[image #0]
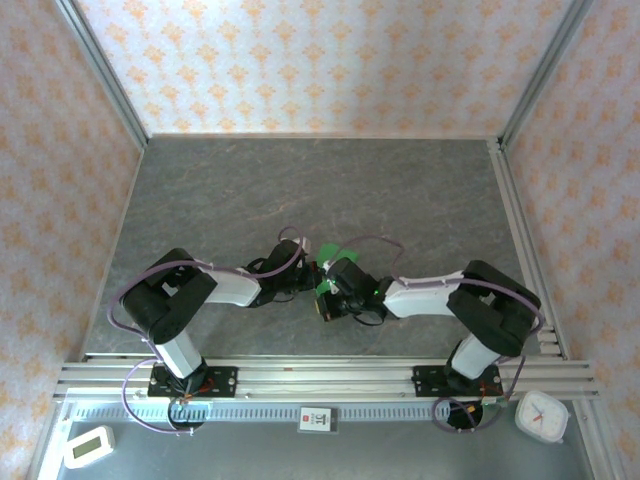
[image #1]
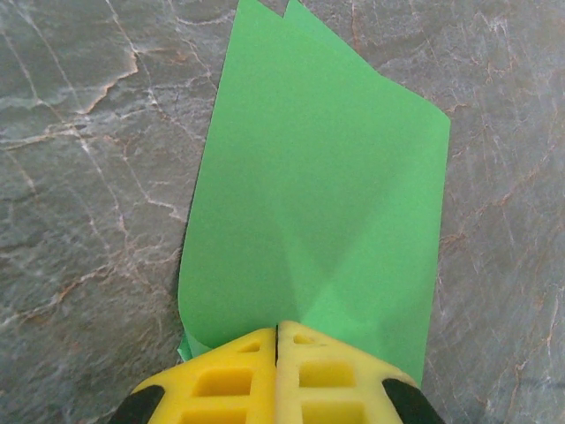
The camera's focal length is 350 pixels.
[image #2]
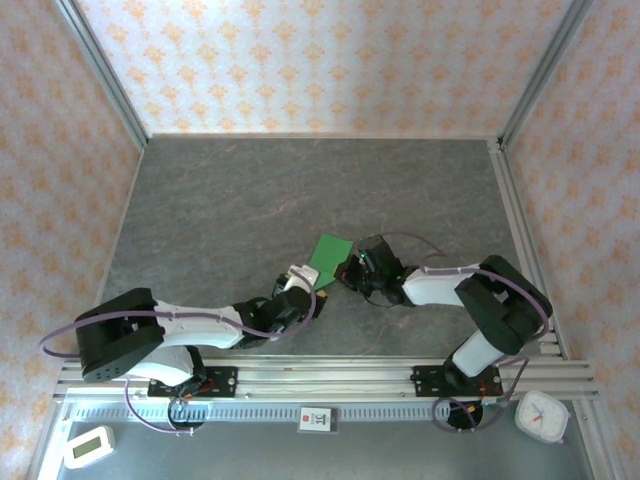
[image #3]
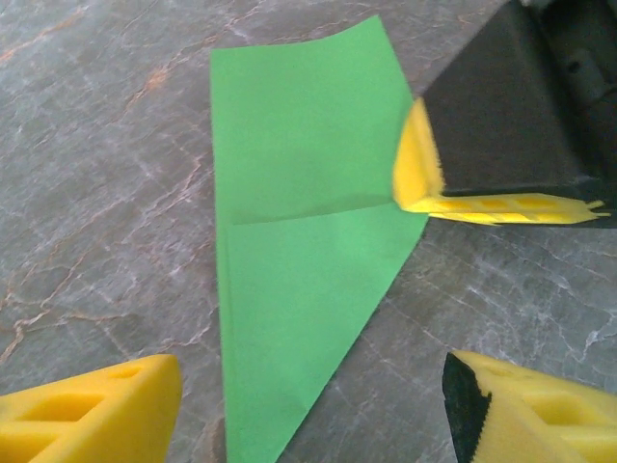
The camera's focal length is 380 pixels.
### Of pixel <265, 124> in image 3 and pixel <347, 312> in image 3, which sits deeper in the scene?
pixel <265, 124> in image 3

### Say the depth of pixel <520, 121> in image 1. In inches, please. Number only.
8.2

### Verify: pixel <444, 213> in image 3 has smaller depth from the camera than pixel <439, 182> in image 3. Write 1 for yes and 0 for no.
0

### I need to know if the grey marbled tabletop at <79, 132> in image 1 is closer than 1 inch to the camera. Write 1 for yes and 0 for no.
0

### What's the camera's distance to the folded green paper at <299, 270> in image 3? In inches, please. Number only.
6.1

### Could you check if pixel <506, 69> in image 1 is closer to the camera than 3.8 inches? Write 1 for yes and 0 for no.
0

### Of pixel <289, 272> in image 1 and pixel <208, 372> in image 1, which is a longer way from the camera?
pixel <289, 272> in image 1

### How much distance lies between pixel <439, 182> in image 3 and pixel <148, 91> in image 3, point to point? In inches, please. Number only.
7.3

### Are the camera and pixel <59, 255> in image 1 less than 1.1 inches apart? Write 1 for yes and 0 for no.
0

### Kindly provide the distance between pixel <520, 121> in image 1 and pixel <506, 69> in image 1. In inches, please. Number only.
1.3

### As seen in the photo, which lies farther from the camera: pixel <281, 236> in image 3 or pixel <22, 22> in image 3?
pixel <22, 22> in image 3

